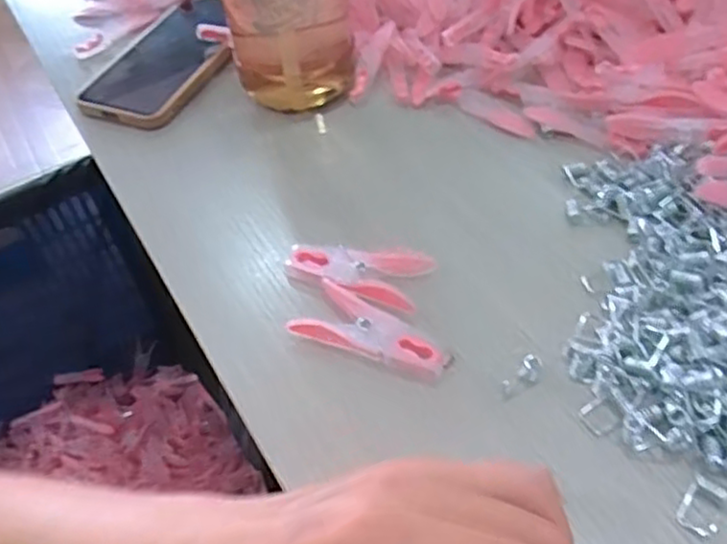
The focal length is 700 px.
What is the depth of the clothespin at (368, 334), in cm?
34.9
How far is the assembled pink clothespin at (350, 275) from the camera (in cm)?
38.0
